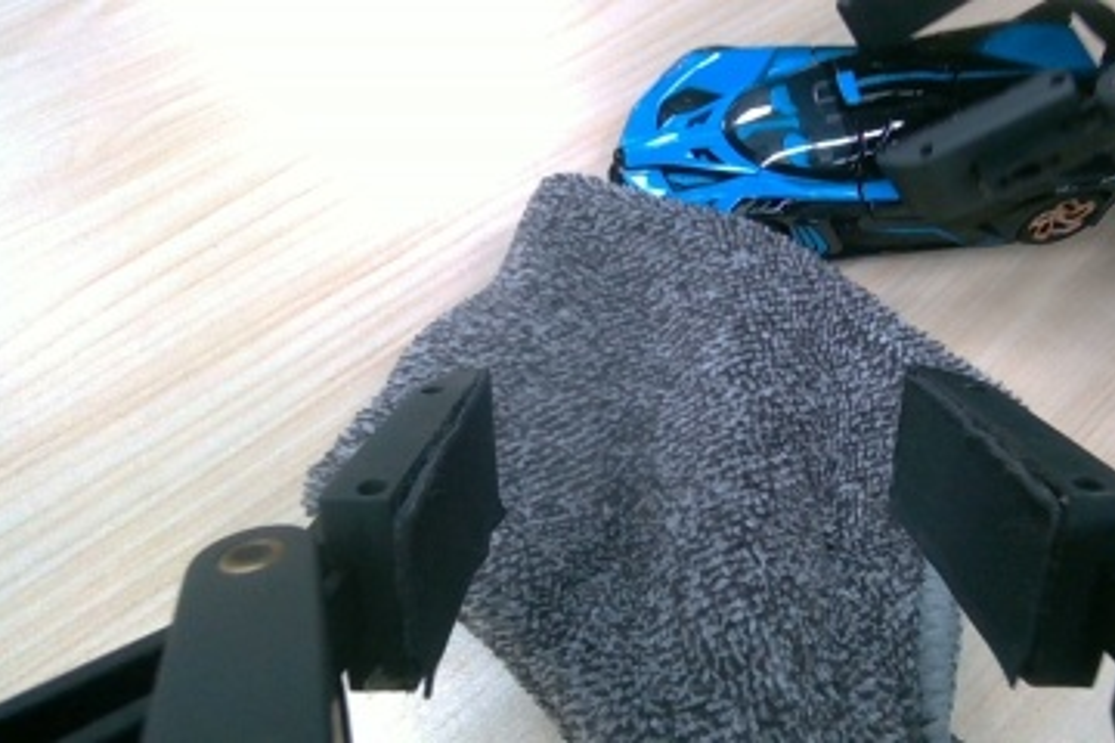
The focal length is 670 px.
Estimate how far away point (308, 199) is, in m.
0.207
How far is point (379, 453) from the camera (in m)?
0.075
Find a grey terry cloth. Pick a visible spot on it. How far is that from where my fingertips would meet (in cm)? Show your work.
Where the fingertips would meet: at (689, 416), depth ≈ 11.4 cm
Grey terry cloth: at (710, 605), depth ≈ 10.7 cm
Ahead = object depth − fingertip depth = 10.7 − 11.4 = -0.7 cm
Right of the fingertips ≈ 0.3 cm
Down from the fingertips ≈ 3.0 cm
Distance = √(ahead² + right² + down²) = √((-0.7)² + 0.3² + 3.0²) = 3.1 cm
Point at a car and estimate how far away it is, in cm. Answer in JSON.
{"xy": [760, 131], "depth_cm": 18.4}
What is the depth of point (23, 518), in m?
0.162
